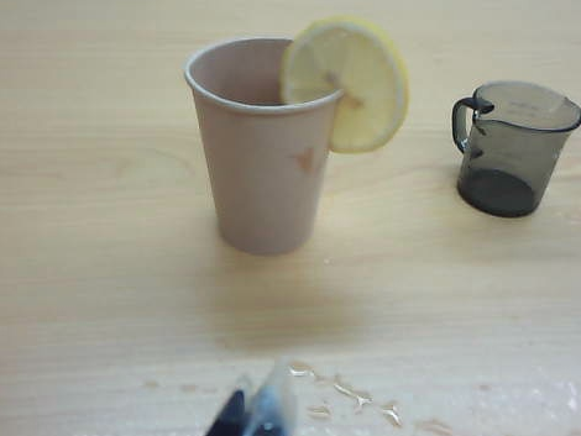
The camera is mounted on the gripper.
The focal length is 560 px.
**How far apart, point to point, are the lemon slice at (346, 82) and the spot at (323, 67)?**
12 mm

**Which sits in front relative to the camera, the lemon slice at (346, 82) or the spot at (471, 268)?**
the lemon slice at (346, 82)

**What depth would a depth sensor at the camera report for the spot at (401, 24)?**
564 mm

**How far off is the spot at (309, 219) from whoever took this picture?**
293 mm

